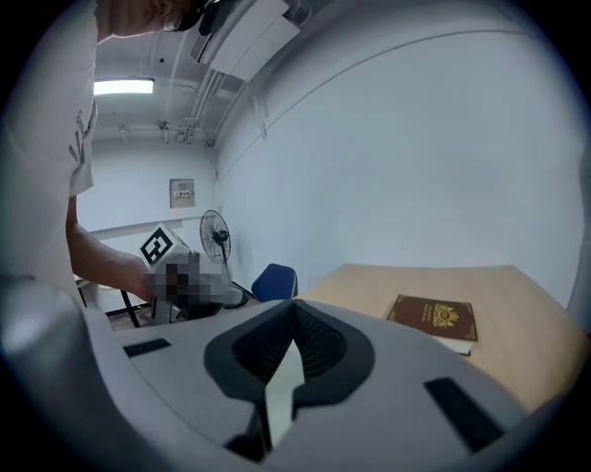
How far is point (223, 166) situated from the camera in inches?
85.78

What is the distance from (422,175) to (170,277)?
3.166 ft

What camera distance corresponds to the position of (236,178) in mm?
1852

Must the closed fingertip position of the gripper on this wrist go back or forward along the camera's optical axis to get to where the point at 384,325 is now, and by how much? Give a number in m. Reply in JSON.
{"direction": "back", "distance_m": 0.039}

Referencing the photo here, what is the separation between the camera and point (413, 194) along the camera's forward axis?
0.576 metres

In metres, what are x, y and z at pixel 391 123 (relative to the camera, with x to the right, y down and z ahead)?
(0.522, -0.609, 0.565)

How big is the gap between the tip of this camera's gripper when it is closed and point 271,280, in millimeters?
803

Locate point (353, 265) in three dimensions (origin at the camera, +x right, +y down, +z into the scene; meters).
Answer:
(0.361, 0.200, 0.846)

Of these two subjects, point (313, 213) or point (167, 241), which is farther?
point (313, 213)

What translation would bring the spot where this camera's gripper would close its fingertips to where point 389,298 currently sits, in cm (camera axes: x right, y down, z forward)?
(34.0, 18.0, 31.8)

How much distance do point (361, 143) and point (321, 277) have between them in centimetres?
97.0

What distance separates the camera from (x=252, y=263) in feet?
6.009

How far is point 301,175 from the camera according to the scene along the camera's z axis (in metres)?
1.060

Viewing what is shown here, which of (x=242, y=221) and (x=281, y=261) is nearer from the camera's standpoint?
(x=281, y=261)

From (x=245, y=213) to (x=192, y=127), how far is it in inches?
76.83

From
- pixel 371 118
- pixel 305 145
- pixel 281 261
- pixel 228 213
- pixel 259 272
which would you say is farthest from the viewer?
pixel 228 213

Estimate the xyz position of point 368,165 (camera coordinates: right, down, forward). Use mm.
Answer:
(417, -396, 709)

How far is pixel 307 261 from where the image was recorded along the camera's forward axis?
114.6 cm

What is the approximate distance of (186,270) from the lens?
184mm

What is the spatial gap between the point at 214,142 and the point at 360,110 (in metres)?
2.840

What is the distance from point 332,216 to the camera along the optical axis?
926 mm

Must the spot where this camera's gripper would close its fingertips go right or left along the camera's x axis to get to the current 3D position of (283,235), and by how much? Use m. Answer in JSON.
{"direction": "left", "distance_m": 0.112}

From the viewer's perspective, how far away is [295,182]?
43.77 inches

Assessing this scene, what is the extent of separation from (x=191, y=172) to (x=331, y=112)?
8.629 ft

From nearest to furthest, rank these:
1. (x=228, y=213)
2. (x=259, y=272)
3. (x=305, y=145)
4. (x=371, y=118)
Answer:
(x=371, y=118), (x=305, y=145), (x=259, y=272), (x=228, y=213)

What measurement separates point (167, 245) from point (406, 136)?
1008 millimetres

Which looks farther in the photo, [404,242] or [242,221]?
[242,221]
